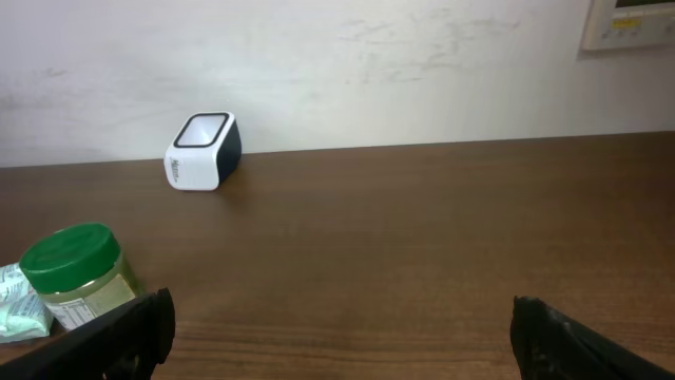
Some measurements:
> If I flick the green jar sideways toward whichever left-or-right border of the image is closest, does it go left or right? Answer in JSON.
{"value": "left"}
> After a top-bottom mirror of this image, would the pale green crinkled plastic pouch sit in the right or left half? Answer in JSON.
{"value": "left"}
